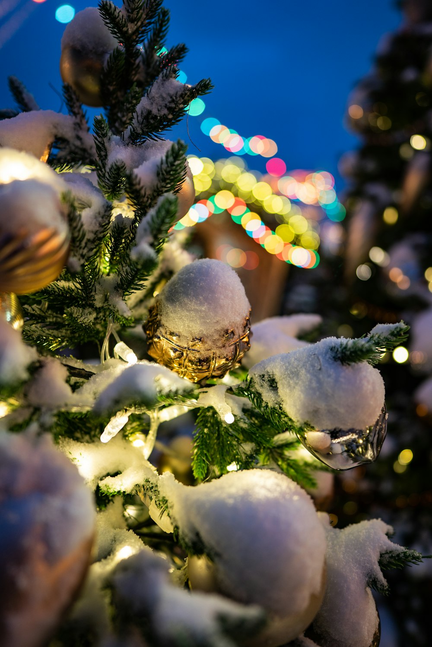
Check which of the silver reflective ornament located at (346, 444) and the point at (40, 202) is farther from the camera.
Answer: The silver reflective ornament located at (346, 444) is the farther one.
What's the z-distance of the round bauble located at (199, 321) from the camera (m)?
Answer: About 0.32 metres.
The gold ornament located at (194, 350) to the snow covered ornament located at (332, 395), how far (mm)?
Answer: It comes to 108 millimetres.
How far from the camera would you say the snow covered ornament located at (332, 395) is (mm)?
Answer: Roughly 265 millimetres from the viewpoint.
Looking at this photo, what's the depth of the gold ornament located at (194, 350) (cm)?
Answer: Estimated at 32 centimetres.
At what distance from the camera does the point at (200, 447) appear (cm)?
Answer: The camera is 35 centimetres from the point at (200, 447).
